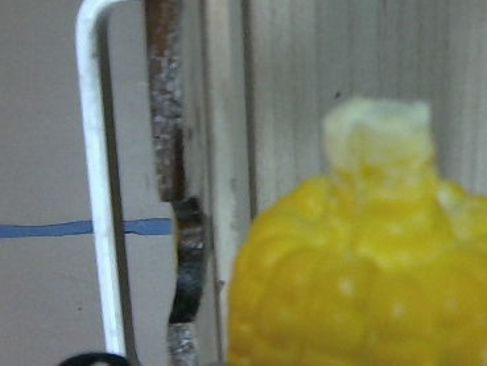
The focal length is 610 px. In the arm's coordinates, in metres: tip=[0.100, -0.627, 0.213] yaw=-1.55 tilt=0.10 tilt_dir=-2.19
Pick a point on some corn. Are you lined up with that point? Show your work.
Corn: pixel (391, 295)
Where the gripper would land: (313, 134)
Offset right in the picture ≈ -0.004 m
Offset up in the picture ≈ 0.035 m, after correcting for the viewing angle (in raw pixels, the point is below the landing spot)
Picture right, in the arm's axes = (cos(yaw), sin(yaw)) = (cos(-1.55), sin(-1.55)) = (0.021, -1.000)
Picture up, in the arm's axes = (-sin(yaw), cos(yaw)) = (1.000, 0.021)
Move = offset right × picture right + offset up × picture up = -0.004 × (0.021, -1.000) + 0.035 × (1.000, 0.021) = (0.035, 0.005) m
Goal = tip + move = (0.100, -0.627) + (0.035, 0.005) = (0.135, -0.622) m
Length of the move = √(0.035² + 0.005²) = 0.035 m
Lined up (within 0.02 m)? 0.035 ≥ 0.02, so no
